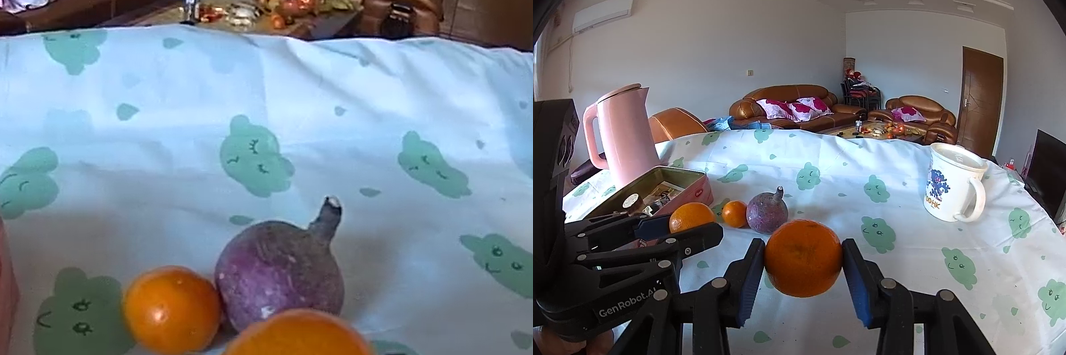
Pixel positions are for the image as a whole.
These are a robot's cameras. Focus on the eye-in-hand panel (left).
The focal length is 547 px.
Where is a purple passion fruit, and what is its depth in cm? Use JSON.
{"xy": [280, 279], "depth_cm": 19.5}
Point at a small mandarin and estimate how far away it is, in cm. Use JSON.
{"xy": [171, 310], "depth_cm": 19.2}
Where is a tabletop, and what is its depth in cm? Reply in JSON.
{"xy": [311, 123], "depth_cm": 36.3}
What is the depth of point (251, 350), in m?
0.105
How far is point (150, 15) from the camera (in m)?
1.865
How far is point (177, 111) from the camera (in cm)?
34.2
